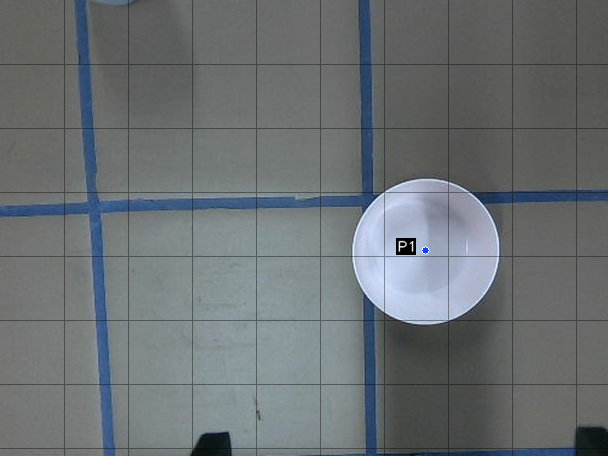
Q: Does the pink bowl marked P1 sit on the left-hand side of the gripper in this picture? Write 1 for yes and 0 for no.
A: 0
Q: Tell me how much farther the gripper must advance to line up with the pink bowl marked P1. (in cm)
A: 34 cm
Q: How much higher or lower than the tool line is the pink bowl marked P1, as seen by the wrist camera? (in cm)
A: Up by 1 cm
